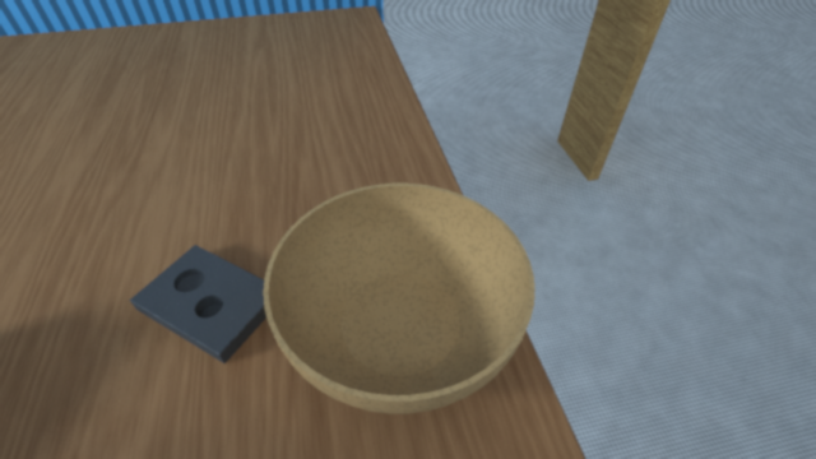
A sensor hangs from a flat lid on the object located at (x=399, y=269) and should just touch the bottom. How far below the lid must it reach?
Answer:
Approximately 4.7 cm.
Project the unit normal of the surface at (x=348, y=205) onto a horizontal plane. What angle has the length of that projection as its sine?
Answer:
Approximately 85 deg.
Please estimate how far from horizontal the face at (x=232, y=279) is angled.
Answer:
Approximately 0 deg.
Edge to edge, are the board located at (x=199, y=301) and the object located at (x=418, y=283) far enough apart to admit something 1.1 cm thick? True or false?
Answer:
True.
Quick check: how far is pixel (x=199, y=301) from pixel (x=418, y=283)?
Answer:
Approximately 13.2 cm.
